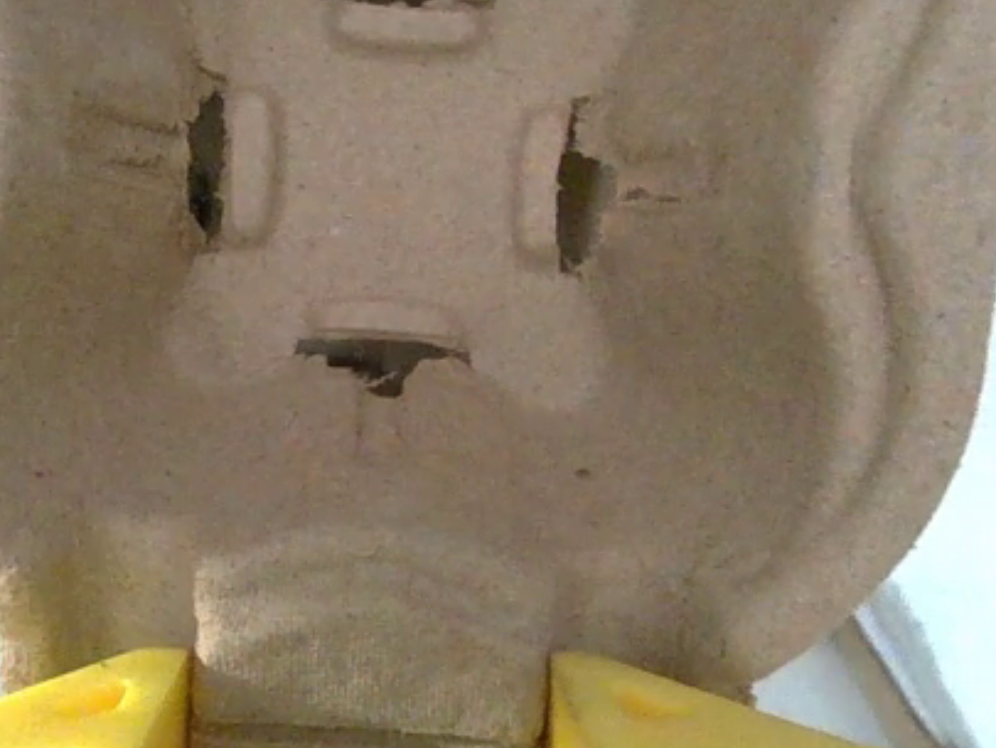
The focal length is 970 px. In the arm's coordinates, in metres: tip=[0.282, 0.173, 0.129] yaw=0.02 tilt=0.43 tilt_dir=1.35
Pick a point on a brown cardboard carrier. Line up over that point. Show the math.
Brown cardboard carrier: pixel (576, 92)
Going straight down, the gripper lands at: (370, 697)
Gap right in the picture ≈ 0.024 m
Gap up in the picture ≈ 0.062 m
Picture right, in the arm's axes = (cos(yaw), sin(yaw)) = (cos(0.02), sin(0.02)) = (1.000, 0.020)
Picture up, in the arm's axes = (-sin(yaw), cos(yaw)) = (-0.020, 1.000)
Move = gap right * picture right + gap up * picture up = 0.024 * (1.000, 0.020) + 0.062 * (-0.020, 1.000) = (0.023, 0.062) m
New position = tip + move = (0.282, 0.173) + (0.023, 0.062) = (0.305, 0.235) m
Distance to move = sqrt(0.023^2 + 0.062^2) = 0.066 m
Lined up before moving (within 0.02 m)? 0.066 >= 0.02, so no
